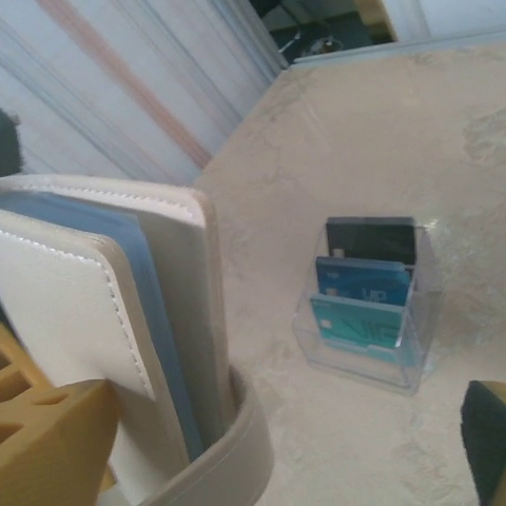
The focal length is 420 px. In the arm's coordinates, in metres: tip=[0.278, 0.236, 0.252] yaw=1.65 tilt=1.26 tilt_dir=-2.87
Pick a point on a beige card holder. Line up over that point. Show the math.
Beige card holder: pixel (62, 281)
Where the gripper would land: below the picture
Gap right in the picture ~ -0.026 m
Gap up in the picture ~ 0.013 m
Picture right, in the arm's axes = (cos(yaw), sin(yaw)) = (cos(1.65), sin(1.65)) = (-0.079, 0.997)
Picture up, in the arm's axes = (-sin(yaw), cos(yaw)) = (-0.997, -0.079)
Move = gap right * picture right + gap up * picture up = -0.026 * (-0.079, 0.997) + 0.013 * (-0.997, -0.079) = (-0.011, -0.027) m
Goal = tip + move = (0.278, 0.236) + (-0.011, -0.027) = (0.267, 0.209) m
Length of the move = sqrt((-0.011)**2 + (-0.027)**2) = 0.029 m
Already lined up (within 0.02 m)? 0.029 >= 0.02, so no
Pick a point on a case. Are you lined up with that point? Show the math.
Case: pixel (346, 358)
Where the gripper would land: below the picture
Gap right in the picture ~ -0.088 m
Gap up in the picture ~ 0.141 m
Picture right, in the arm's axes = (cos(yaw), sin(yaw)) = (cos(1.65), sin(1.65)) = (-0.079, 0.997)
Picture up, in the arm's axes = (-sin(yaw), cos(yaw)) = (-0.997, -0.079)
Move = gap right * picture right + gap up * picture up = -0.088 * (-0.079, 0.997) + 0.141 * (-0.997, -0.079) = (-0.134, -0.099) m
Goal = tip + move = (0.278, 0.236) + (-0.134, -0.099) = (0.144, 0.137) m
Length of the move = sqrt((-0.134)**2 + (-0.099)**2) = 0.167 m
Lined up (within 0.02 m)? 0.167 >= 0.02, so no
